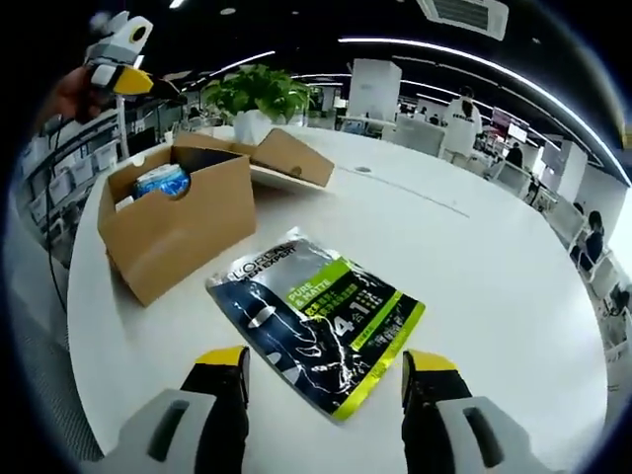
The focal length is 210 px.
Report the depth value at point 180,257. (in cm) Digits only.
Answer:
15.5
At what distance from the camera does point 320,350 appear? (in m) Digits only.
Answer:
0.129
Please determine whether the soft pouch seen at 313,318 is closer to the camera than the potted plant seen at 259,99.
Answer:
Yep
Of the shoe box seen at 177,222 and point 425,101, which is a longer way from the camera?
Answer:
point 425,101
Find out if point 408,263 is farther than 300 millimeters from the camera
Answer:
Nope
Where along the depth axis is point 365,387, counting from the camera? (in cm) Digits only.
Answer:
10.9
